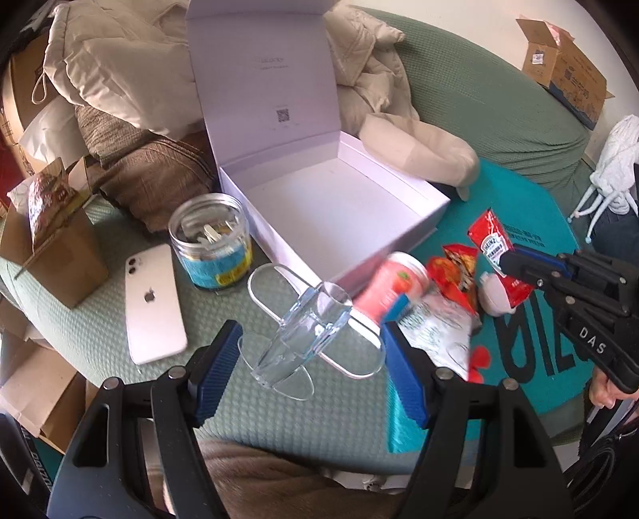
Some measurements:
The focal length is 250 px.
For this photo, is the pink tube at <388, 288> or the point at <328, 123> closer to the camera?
The pink tube at <388, 288>

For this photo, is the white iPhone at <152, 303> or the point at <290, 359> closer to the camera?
The point at <290, 359>

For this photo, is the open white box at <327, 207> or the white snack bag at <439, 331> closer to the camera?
The white snack bag

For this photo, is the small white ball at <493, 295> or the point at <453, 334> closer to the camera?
The point at <453, 334>

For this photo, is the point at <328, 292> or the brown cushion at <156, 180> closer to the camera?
The point at <328, 292>

